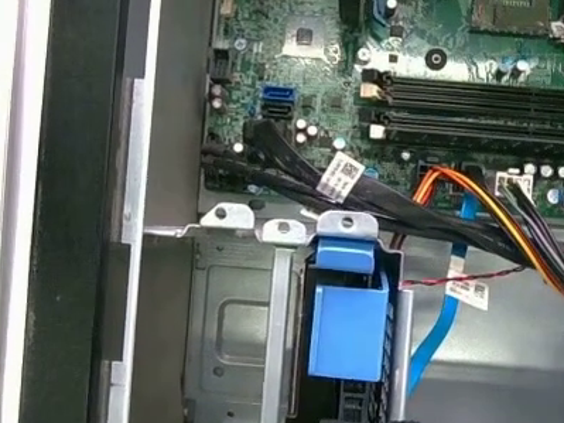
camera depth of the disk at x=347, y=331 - 15.8 centimeters
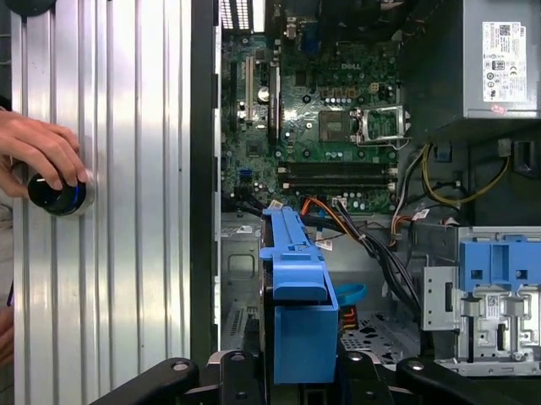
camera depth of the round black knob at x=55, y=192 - 42.0 centimeters
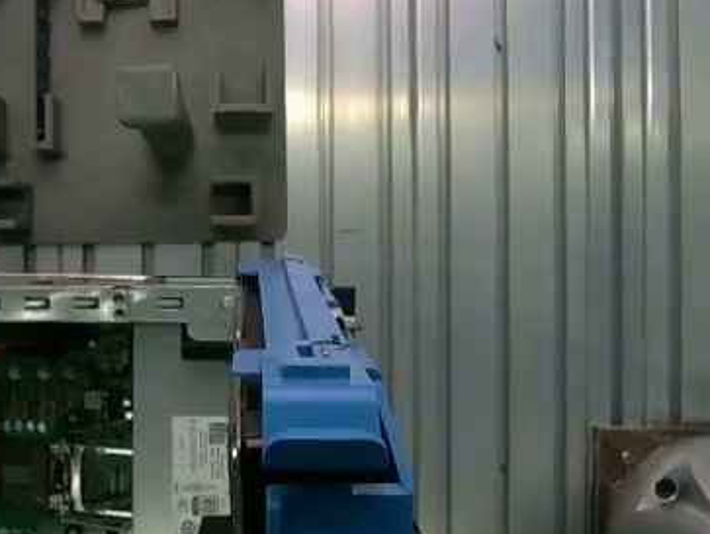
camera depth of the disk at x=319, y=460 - 10.7 centimeters
